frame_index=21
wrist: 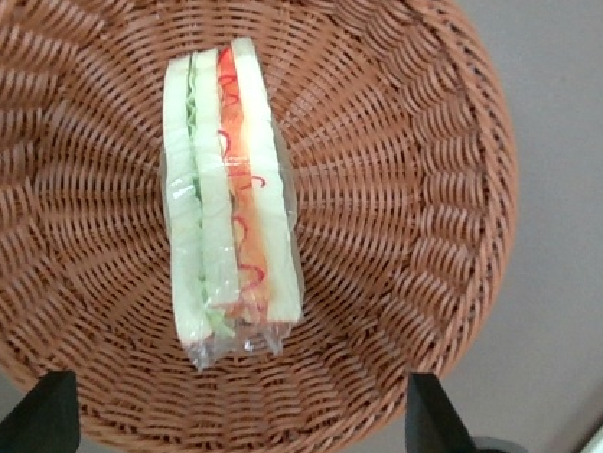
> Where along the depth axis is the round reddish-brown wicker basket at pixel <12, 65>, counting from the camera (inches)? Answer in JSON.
{"result_in": 10.6}
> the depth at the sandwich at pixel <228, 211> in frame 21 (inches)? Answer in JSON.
{"result_in": 8.8}
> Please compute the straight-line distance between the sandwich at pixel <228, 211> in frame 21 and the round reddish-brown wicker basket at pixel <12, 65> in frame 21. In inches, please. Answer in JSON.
{"result_in": 5.6}
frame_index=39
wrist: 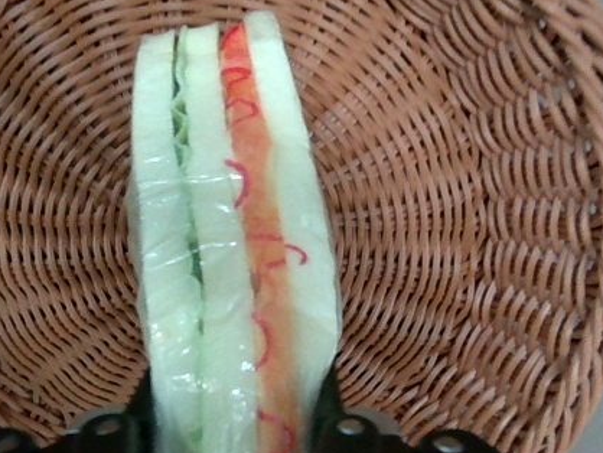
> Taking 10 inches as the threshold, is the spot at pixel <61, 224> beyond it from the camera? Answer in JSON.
{"result": false}
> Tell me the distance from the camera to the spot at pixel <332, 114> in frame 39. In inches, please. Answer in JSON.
{"result_in": 8.2}
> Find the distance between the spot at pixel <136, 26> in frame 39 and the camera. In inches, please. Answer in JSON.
{"result_in": 7.8}
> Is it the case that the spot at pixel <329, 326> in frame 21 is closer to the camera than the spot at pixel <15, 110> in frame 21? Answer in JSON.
{"result": false}
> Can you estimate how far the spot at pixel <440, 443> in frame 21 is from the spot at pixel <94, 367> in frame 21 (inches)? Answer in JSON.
{"result_in": 9.7}
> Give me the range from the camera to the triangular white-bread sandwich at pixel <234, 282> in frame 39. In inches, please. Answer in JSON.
{"result_in": 5.4}
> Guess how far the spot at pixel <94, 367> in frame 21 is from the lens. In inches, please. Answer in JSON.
{"result_in": 12.3}
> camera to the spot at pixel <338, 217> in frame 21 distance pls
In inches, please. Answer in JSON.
{"result_in": 12.4}
